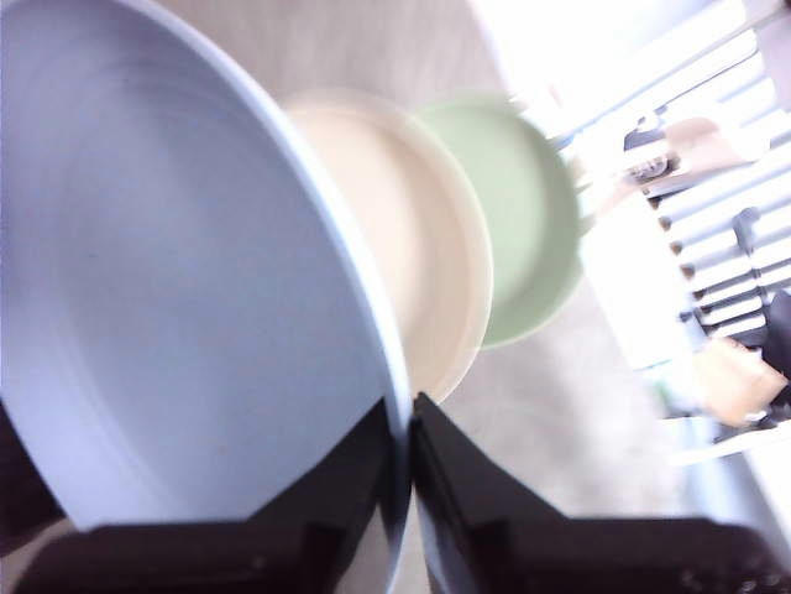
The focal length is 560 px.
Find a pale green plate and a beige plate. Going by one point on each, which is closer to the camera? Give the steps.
Pale green plate: pixel (520, 180), depth ≈ 43.0 cm
Beige plate: pixel (413, 203), depth ≈ 33.4 cm
Compare the depths: 33.4 < 43.0
Closer to the camera: beige plate
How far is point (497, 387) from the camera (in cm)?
58.5
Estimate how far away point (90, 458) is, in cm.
20.3
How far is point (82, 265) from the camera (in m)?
0.19
